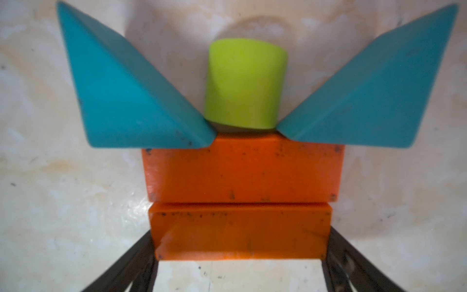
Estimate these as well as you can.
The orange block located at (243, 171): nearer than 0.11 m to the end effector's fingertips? yes
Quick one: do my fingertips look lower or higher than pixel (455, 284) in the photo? higher
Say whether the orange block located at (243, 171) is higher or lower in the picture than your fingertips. higher
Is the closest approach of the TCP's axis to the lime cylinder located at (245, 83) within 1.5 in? no
